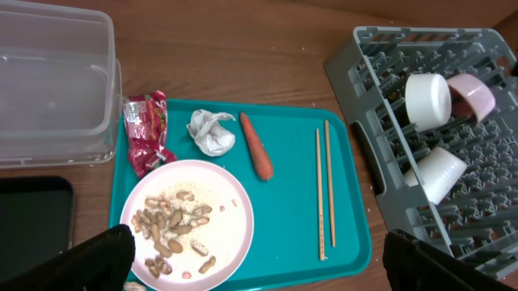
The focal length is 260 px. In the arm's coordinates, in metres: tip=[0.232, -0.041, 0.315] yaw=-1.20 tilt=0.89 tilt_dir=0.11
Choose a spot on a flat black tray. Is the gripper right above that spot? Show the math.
Flat black tray: pixel (33, 218)
Where the gripper would land: (190, 250)
Offset right in the picture ≈ -0.204 m
Offset up in the picture ≈ 0.033 m
Picture right, in the arm's axes = (cos(yaw), sin(yaw)) = (cos(-1.20), sin(-1.20)) = (0.362, -0.932)
Picture up, in the arm's axes = (-sin(yaw), cos(yaw)) = (0.932, 0.362)
Move = offset right × picture right + offset up × picture up = -0.204 × (0.362, -0.932) + 0.033 × (0.932, 0.362) = (-0.043, 0.202) m
Target = tip + move = (0.232, -0.041) + (-0.043, 0.202) = (0.189, 0.161) m
Length of the move = √((-0.043)² + 0.202²) = 0.207 m
Lined up (within 0.02 m)? 0.207 ≥ 0.02, so no
